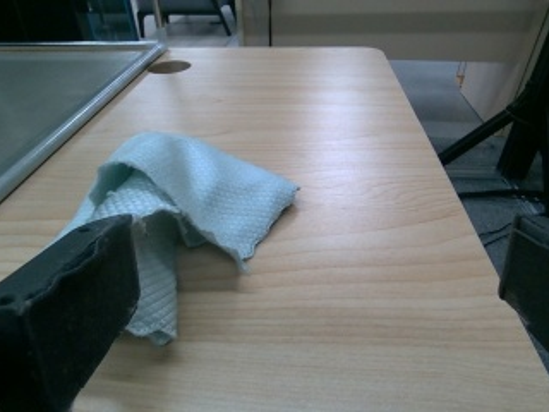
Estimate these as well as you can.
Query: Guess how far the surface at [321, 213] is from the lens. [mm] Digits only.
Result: 205
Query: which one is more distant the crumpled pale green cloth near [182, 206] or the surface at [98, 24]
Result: surface at [98, 24]
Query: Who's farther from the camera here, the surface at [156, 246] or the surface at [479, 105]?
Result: surface at [479, 105]
